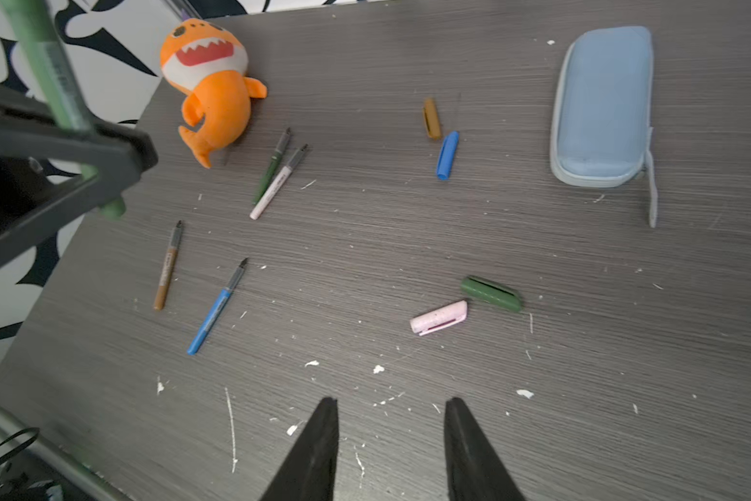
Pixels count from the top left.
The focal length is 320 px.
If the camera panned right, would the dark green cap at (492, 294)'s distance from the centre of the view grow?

no

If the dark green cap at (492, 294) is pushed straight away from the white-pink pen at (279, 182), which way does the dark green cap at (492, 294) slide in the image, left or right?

right

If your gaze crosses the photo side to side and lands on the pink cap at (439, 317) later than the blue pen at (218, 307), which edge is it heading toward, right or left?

right

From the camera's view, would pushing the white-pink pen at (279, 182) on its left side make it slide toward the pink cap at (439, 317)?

yes

